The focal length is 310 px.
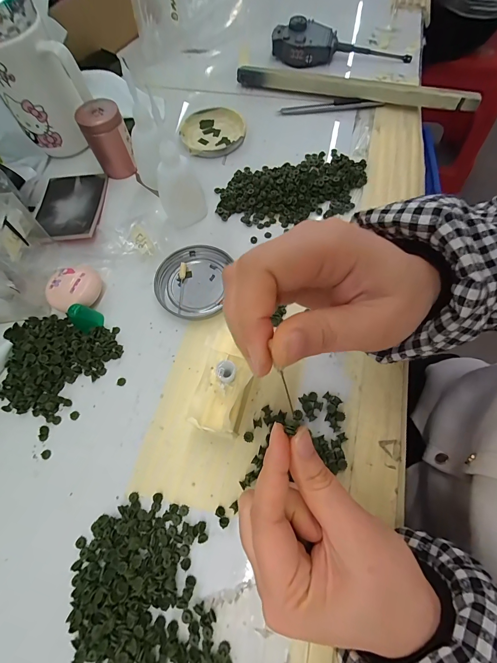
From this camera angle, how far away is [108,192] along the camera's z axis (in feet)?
1.19

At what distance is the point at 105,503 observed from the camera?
23.4 cm

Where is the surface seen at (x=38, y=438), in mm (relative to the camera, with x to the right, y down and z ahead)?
(-170, 87, 253)

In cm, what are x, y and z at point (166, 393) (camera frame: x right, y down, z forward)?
(-7.0, 5.2, 26.5)

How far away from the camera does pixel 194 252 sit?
31.9 centimetres

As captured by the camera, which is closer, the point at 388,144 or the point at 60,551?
the point at 60,551

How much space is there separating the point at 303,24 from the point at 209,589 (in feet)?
2.10

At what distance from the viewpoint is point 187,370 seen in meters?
0.27

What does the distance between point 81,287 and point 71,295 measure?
1.1 centimetres

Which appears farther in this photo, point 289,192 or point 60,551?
point 289,192

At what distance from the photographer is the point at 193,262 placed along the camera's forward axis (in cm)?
31.6

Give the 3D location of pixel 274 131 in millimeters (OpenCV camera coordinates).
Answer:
(32, -246, 386)

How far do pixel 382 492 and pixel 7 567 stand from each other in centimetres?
27.3

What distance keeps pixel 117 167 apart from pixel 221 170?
12.1 cm

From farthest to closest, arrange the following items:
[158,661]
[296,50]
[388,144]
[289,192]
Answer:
[296,50], [388,144], [289,192], [158,661]

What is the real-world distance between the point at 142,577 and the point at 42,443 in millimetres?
130

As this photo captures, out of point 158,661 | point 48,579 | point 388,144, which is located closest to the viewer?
point 158,661

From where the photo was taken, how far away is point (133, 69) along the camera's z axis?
45.5 centimetres

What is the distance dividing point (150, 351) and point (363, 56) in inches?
19.60

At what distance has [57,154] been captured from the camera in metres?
0.38

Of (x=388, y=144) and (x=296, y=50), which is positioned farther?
(x=296, y=50)

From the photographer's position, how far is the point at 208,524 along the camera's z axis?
22.4cm

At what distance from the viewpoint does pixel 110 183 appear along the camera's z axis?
0.37 meters
